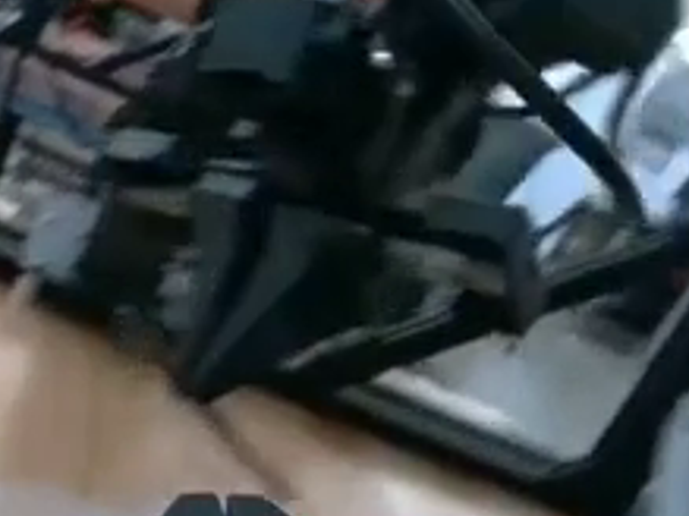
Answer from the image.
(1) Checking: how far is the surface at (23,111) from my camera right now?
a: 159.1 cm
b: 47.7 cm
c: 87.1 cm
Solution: a: 159.1 cm
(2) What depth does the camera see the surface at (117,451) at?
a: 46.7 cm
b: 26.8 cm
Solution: a: 46.7 cm
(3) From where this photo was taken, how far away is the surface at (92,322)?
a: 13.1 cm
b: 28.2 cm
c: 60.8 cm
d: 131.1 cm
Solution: c: 60.8 cm
